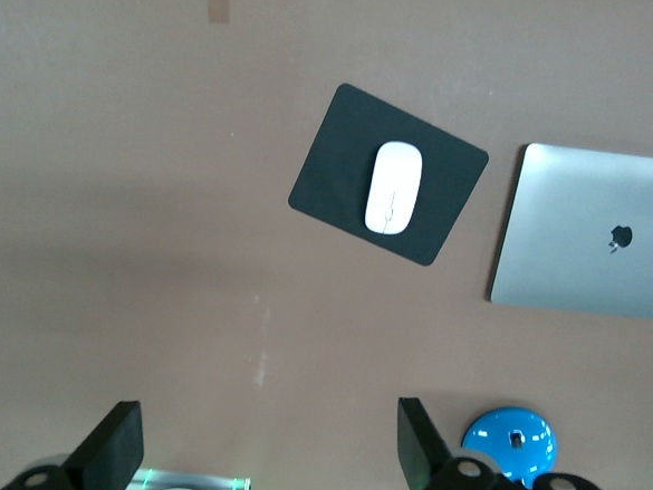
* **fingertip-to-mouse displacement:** 0.125 metres right; 0.096 metres up; 0.375 metres forward
